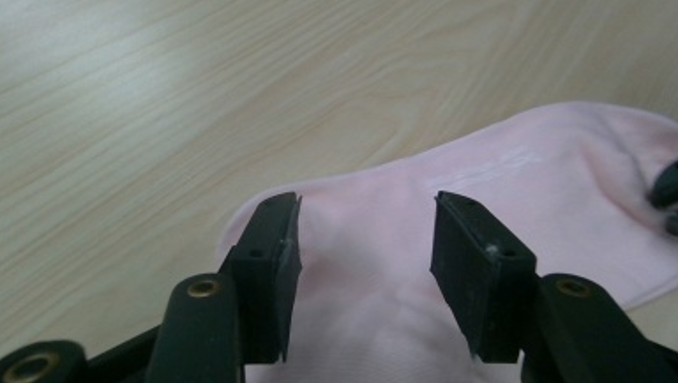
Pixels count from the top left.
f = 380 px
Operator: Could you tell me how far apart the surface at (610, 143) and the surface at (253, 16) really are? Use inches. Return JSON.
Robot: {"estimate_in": 7.3}
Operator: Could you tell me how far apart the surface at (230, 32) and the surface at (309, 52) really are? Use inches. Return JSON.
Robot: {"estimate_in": 1.7}
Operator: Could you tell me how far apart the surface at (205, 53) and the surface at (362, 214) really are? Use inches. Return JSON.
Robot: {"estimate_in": 4.6}
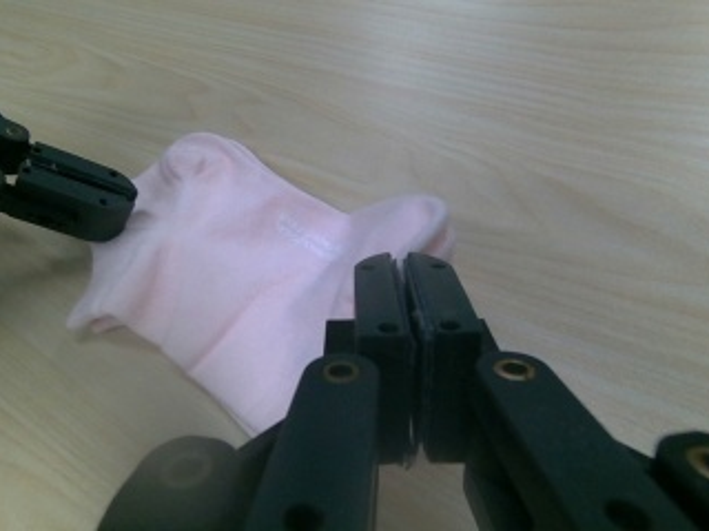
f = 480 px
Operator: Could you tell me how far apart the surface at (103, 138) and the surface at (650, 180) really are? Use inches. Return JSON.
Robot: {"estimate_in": 10.3}
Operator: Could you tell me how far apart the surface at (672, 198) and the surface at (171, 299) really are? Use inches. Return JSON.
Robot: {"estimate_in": 7.2}
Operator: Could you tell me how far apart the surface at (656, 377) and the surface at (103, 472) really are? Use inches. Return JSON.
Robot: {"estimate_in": 6.7}
